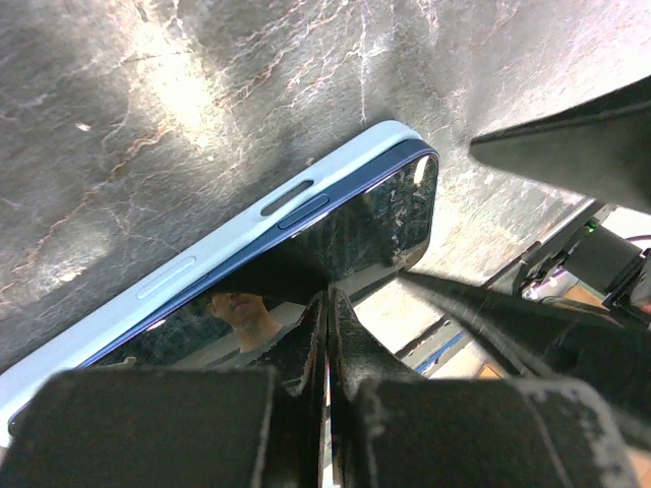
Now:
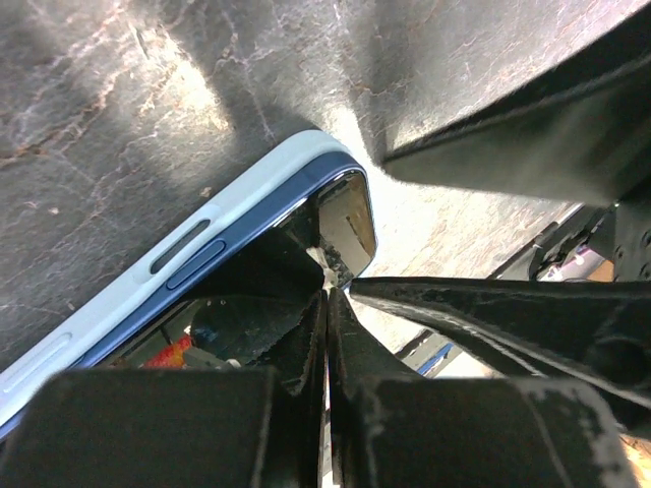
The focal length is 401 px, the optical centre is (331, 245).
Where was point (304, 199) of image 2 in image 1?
[395, 171]
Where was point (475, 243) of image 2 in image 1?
[478, 249]
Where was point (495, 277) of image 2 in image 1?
[488, 286]
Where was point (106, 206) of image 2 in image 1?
[242, 161]
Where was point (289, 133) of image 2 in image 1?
[377, 120]
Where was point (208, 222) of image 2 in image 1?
[310, 182]
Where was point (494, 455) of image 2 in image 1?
on the gripper
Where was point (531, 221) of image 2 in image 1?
[522, 236]
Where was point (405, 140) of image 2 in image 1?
[449, 142]
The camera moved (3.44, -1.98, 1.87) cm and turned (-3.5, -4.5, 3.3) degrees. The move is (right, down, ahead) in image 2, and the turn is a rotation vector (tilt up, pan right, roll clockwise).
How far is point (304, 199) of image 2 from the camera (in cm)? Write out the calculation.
Same point in image 1: (395, 171)
Lens distortion: small
Without the rotation = (395, 171) rotated by (3.5, 4.5, -3.3) degrees = (424, 139)
Shift in x = 424 − 304 = 120 px
Pixels from centre = 424 − 331 = 93 px
Depth = (focal length × move right − pixels from centre × move ahead) ÷ shift = (401 × 3.44 − 93 × 1.87) ÷ 120 = (1379.44 − 173.91) ÷ 120 = 1205.53 ÷ 120 = 10.0 cm
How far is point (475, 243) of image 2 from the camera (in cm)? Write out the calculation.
Same point in image 1: (478, 249)
Lens distortion: small
Without the rotation = (478, 249) rotated by (3.5, 4.5, -3.3) degrees = (514, 215)
Shift in x = 514 − 475 = 39 px
Pixels from centre = 514 − 331 = 183 px
Depth = (focal length × move right − pixels from centre × move ahead) ÷ shift = (401 × 3.44 − 183 × 1.87) ÷ 39 = (1379.44 − 342.21) ÷ 39 = 1037.23 ÷ 39 = 26.6 cm
